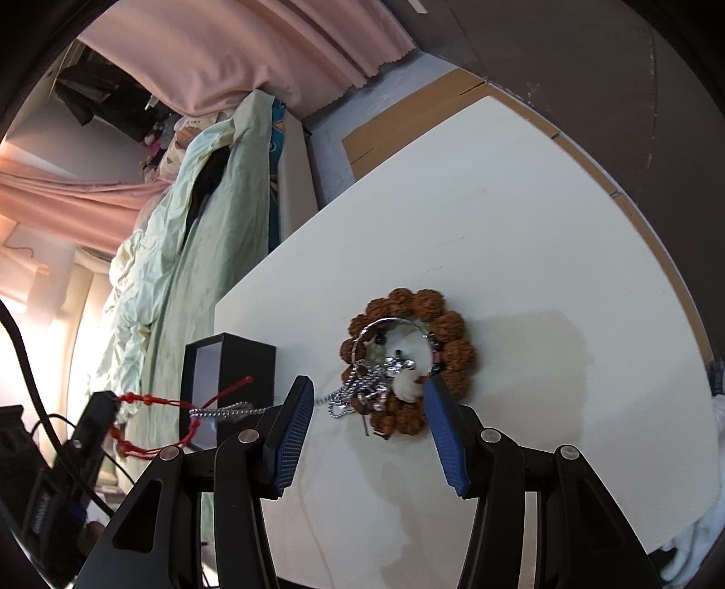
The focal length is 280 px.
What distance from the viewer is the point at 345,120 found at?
1203 millimetres

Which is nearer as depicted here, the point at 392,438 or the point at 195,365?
the point at 392,438

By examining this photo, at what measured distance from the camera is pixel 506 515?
0.138ft

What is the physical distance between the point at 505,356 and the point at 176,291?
0.687m

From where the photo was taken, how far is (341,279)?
9.17 inches

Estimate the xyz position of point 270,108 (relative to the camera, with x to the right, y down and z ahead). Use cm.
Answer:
(-44.5, -93.9, 98.1)

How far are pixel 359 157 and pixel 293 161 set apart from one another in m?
0.273

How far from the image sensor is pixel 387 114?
1011mm

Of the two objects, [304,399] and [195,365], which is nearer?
[304,399]

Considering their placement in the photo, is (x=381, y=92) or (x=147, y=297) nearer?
(x=147, y=297)

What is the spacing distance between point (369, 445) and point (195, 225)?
0.713 metres

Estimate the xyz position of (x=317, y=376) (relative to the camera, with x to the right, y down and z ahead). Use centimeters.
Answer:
(-4.0, 5.3, 22.0)

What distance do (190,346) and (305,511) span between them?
0.214 metres

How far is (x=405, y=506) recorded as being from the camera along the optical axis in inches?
5.74

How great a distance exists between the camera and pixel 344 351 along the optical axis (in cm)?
18.7

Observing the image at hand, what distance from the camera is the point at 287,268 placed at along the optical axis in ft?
0.939

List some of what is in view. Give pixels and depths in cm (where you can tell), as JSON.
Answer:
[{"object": "white table", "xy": [521, 227], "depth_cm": 15.0}, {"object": "brown bead bracelet", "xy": [447, 326]}, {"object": "silver chain", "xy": [227, 411]}]

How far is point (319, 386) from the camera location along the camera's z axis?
216mm
